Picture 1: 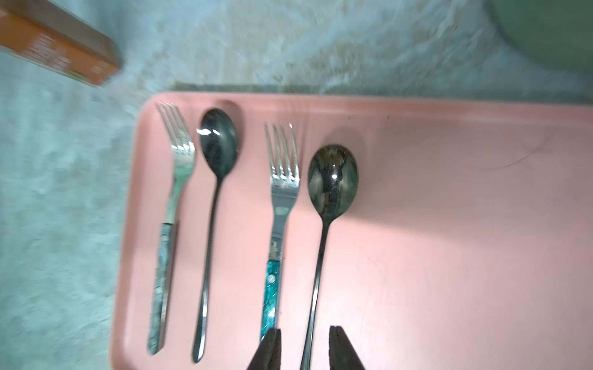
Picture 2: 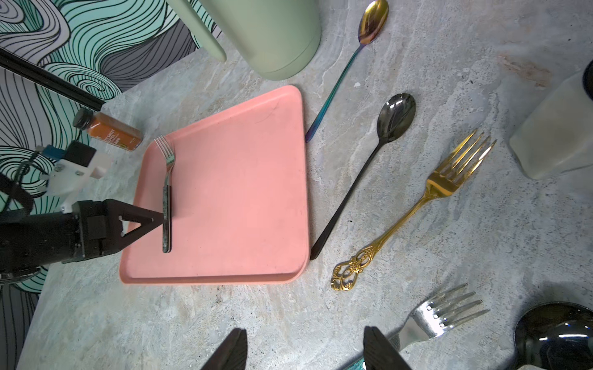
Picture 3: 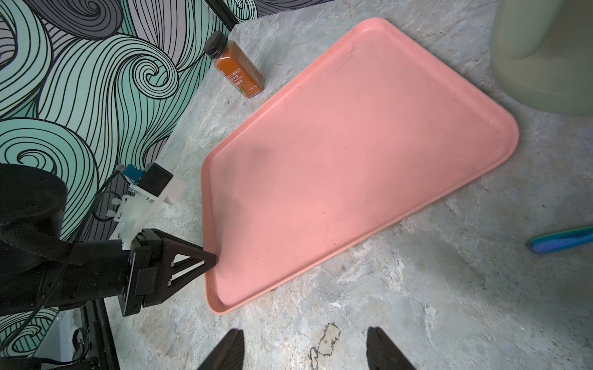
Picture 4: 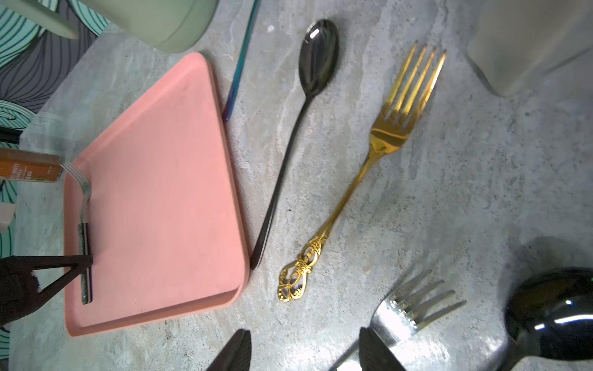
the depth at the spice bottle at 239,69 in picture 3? Its depth is about 14.5in.
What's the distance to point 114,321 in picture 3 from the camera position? 16.3in, roughly.
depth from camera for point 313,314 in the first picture The camera is 6.7in from point 313,314 in the first picture.
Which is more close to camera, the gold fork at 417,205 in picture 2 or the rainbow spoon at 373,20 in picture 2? Pretty sure it's the gold fork.
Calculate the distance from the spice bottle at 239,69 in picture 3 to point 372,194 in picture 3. It's about 12.2in.
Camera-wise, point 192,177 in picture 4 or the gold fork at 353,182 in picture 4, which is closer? The closer one is the gold fork at 353,182 in picture 4.
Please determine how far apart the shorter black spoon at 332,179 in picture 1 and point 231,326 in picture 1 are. About 6.2in, straight-line.
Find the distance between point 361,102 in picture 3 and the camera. About 10.4in from the camera.
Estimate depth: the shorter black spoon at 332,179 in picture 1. I'd say 5.9in.
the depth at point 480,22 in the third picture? Maybe 8.7in.
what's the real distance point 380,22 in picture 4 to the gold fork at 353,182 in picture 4 I get 4.2in.
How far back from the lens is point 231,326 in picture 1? Around 7.5in.
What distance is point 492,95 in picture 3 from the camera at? 7.7in.
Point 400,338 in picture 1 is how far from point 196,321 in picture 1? approx 7.2in
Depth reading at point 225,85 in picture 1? I'd say 6.9in.
